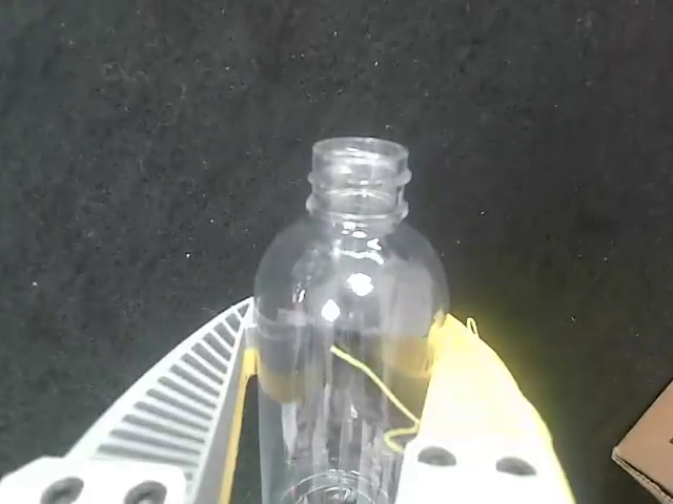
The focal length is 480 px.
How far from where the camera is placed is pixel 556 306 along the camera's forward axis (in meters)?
0.162

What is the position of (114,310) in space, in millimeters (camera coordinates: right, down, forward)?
(-66, 20, 150)

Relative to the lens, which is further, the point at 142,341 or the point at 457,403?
the point at 142,341

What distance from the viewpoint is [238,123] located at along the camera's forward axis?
0.485 ft

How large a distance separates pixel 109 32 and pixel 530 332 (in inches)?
6.42

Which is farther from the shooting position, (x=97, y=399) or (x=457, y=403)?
(x=97, y=399)

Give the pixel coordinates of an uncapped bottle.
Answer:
(353, 252)

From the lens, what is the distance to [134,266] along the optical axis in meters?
0.149

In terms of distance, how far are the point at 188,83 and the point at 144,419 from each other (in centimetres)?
10.1

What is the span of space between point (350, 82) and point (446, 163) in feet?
0.131

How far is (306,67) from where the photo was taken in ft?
0.486

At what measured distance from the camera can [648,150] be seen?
0.161 metres

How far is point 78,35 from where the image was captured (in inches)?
5.58

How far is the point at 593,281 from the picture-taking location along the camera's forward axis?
163 millimetres

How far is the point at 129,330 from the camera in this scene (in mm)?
150

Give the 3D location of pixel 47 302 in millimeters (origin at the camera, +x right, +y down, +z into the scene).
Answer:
(-85, 18, 148)

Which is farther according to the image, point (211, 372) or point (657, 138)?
point (657, 138)

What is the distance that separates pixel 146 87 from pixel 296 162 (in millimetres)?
50
